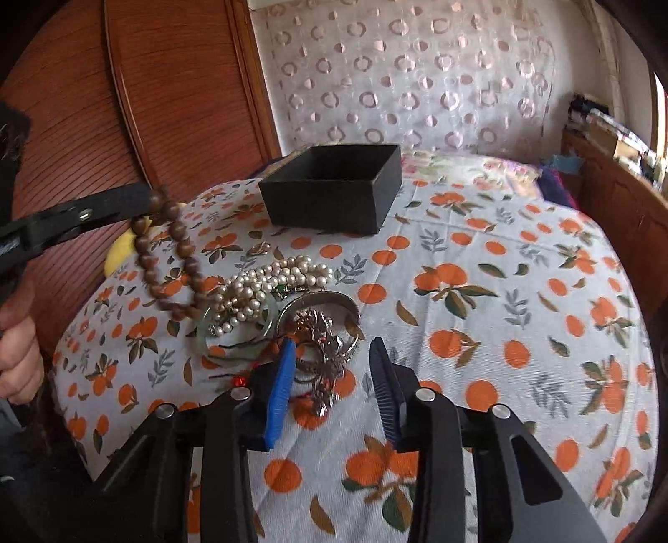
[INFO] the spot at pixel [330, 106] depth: 1.789 meters
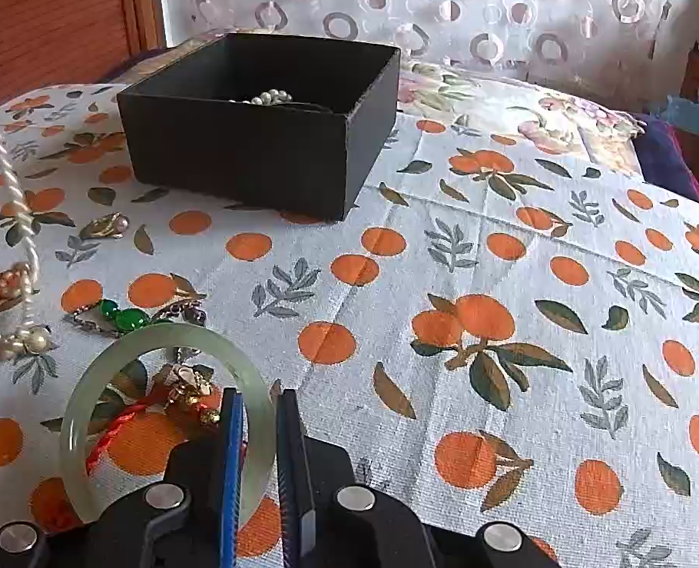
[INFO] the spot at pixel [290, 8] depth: 1.886 meters
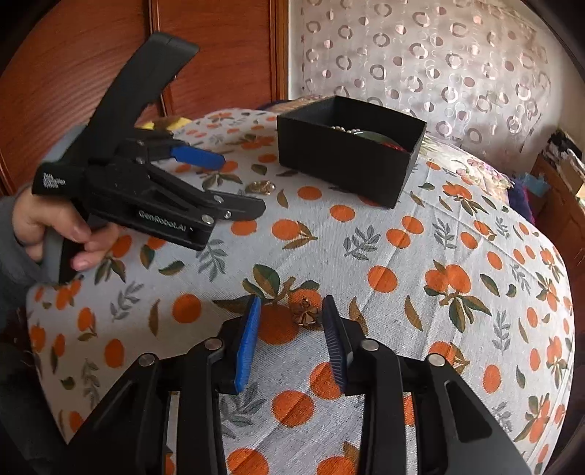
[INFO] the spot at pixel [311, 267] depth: 0.148 meters
